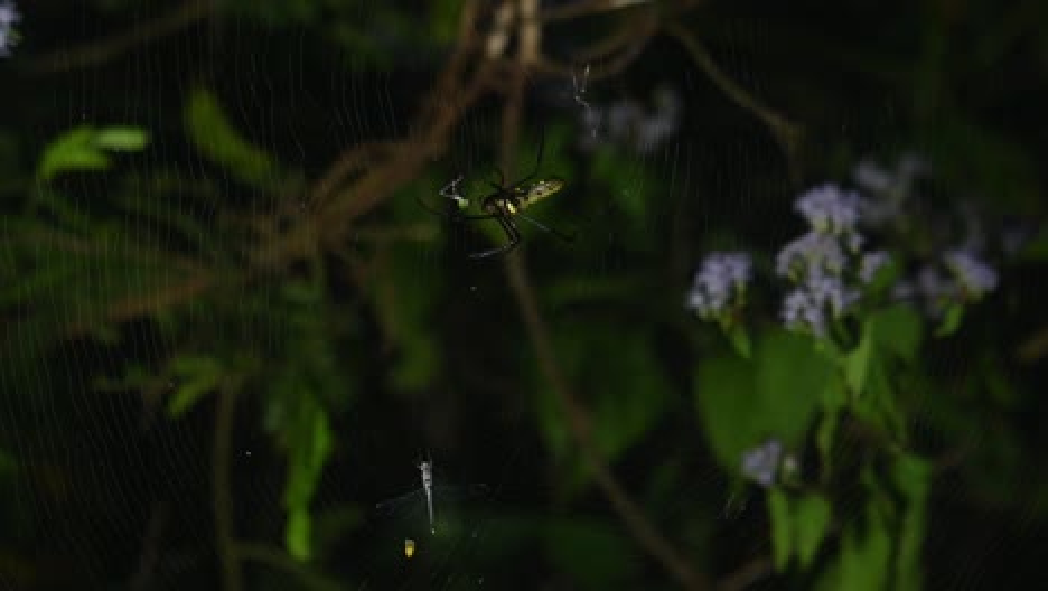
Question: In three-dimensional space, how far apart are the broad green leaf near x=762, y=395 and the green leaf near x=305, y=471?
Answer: Roughly 0.3 meters

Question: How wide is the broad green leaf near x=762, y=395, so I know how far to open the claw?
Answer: Roughly 0.1 meters

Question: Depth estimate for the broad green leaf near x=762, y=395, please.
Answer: Roughly 1.4 meters

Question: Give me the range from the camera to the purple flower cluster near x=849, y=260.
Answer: Roughly 1.4 meters

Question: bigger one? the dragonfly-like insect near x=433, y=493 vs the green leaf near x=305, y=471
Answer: The green leaf

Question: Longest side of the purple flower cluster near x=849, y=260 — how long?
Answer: Roughly 0.2 meters

